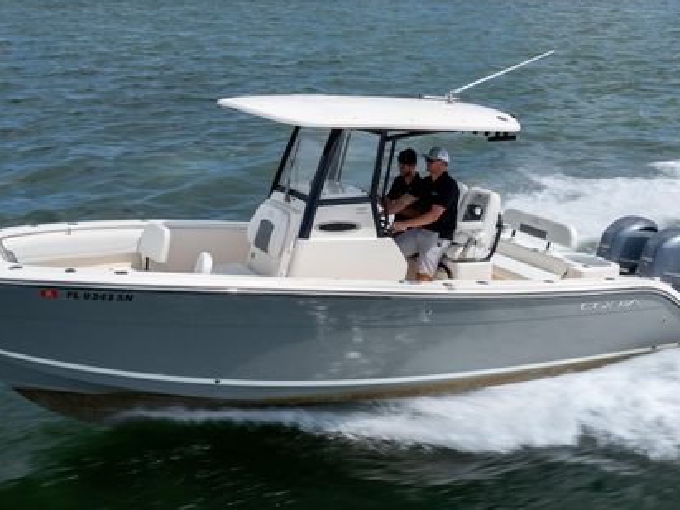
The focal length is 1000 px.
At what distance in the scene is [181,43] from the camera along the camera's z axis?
3453cm

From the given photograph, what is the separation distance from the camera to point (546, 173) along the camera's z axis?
16.8 metres

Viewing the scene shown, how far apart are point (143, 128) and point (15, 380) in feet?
41.8

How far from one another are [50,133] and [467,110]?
40.1 ft

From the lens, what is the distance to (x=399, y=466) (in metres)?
8.01

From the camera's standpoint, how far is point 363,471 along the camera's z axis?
7920 mm

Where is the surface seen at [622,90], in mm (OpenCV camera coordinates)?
(7372, -4300, 26593)

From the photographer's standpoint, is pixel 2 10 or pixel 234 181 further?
pixel 2 10

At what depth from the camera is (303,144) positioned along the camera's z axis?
8.25 metres

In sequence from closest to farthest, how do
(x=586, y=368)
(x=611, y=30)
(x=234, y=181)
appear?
(x=586, y=368)
(x=234, y=181)
(x=611, y=30)

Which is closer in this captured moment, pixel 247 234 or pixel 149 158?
pixel 247 234

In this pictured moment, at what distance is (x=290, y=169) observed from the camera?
8326 millimetres

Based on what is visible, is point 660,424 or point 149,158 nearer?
point 660,424

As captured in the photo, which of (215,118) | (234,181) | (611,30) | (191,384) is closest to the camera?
(191,384)

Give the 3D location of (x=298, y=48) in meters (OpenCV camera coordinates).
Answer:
(-1.43, -7.08, 34.36)

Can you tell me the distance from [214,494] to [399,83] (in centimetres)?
2060

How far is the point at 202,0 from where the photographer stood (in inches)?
2394

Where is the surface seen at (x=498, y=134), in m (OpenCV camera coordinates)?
(1.33, -1.00, 8.47)

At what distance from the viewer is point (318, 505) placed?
24.4ft

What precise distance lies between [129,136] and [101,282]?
12.3 metres

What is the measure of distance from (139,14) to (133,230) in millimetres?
42125

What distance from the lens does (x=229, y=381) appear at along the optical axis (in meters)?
7.76

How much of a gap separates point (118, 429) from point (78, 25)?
117ft
